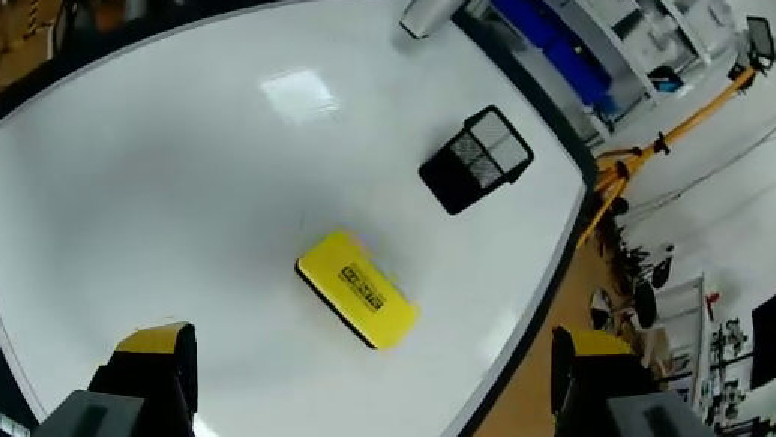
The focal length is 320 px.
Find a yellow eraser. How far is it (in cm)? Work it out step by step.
Pixel: (338, 269)
Opposite edges: (316, 246), (402, 337)
Size in the image = √((402 − 316)² + (337 − 246)²) = 125 px
Real size ≈ 10.8 cm
Depth = focal length × real size / size in the image = 320 × 10.8 / 125 = 27.6 cm
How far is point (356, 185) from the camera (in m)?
0.33
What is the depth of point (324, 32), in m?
0.42
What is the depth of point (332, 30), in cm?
43.2
